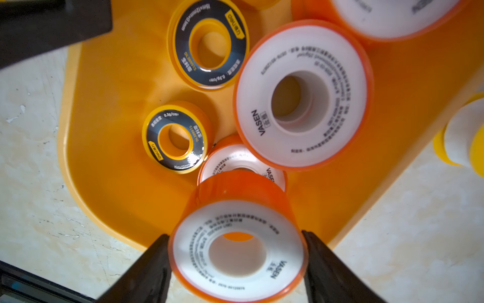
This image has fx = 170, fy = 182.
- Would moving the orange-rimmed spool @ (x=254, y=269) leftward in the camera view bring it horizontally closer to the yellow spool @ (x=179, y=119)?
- yes
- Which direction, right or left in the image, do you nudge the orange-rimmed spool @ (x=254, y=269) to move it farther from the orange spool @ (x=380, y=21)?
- left
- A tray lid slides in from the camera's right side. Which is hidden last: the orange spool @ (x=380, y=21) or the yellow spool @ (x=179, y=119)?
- the yellow spool
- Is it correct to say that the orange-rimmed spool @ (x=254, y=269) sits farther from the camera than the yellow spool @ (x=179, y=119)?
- no
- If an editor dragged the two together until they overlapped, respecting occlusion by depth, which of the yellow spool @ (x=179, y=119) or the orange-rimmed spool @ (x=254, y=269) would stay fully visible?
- the orange-rimmed spool
